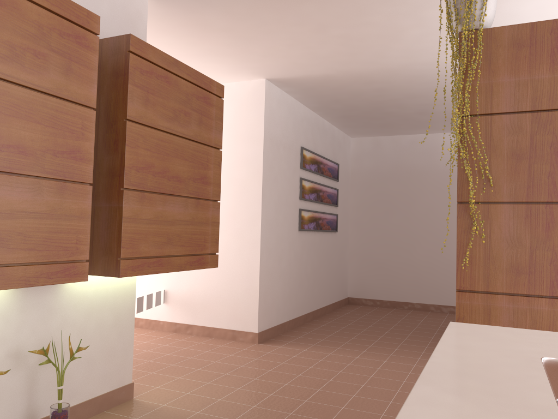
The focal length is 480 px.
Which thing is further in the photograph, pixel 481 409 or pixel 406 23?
pixel 406 23

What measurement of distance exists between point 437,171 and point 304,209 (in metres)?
2.39

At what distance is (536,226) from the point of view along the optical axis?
6.83 ft

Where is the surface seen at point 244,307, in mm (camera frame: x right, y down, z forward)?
(-327, 925, 4572)

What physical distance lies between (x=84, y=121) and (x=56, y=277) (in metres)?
0.68

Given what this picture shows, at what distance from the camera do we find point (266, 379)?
3415 millimetres

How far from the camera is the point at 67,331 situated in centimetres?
251

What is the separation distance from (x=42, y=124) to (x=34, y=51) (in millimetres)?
282

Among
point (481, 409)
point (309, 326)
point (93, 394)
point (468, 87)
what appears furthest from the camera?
point (309, 326)

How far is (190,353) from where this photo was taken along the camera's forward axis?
13.3ft

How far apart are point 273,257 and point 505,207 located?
292 cm

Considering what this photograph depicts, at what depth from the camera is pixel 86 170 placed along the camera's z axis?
7.01 feet

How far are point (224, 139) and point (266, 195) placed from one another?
698mm

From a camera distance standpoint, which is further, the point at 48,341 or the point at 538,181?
the point at 48,341

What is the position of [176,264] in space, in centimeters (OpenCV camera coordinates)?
(-58, 31, 274)

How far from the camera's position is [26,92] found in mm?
1861

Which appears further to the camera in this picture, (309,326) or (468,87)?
(309,326)

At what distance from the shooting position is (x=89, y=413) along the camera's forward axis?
263 centimetres

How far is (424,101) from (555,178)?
133 inches

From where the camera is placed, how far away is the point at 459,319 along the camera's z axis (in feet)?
7.19

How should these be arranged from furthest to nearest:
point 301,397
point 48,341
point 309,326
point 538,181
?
1. point 309,326
2. point 301,397
3. point 48,341
4. point 538,181

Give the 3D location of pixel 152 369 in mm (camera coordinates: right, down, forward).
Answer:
(-940, 1183, 3586)

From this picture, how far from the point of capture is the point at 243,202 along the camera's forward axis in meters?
4.64
